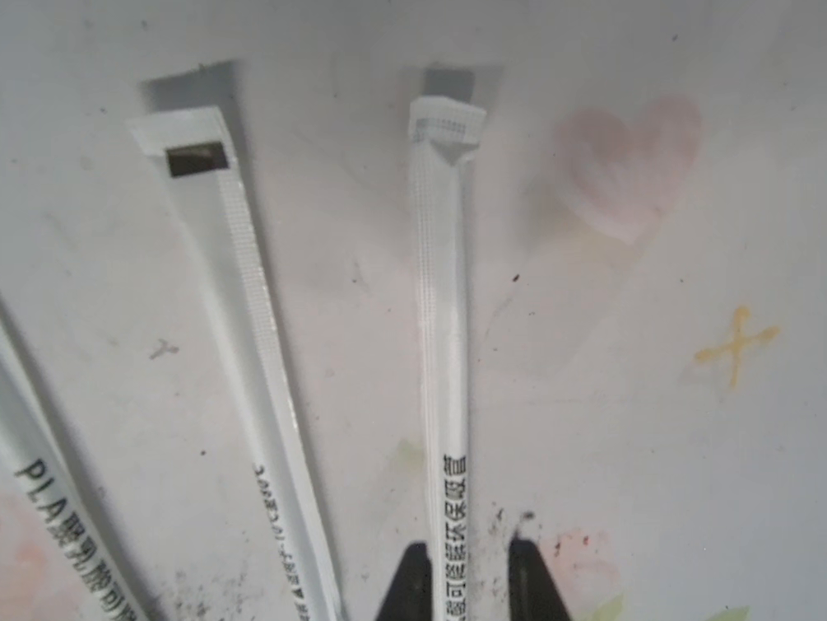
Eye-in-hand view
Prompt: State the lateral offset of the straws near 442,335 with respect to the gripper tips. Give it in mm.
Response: left 4 mm

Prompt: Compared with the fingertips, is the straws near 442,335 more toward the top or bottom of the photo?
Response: top

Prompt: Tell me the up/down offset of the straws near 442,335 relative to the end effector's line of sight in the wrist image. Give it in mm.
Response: up 11 mm

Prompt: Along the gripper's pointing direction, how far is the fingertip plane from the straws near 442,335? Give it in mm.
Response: 47 mm

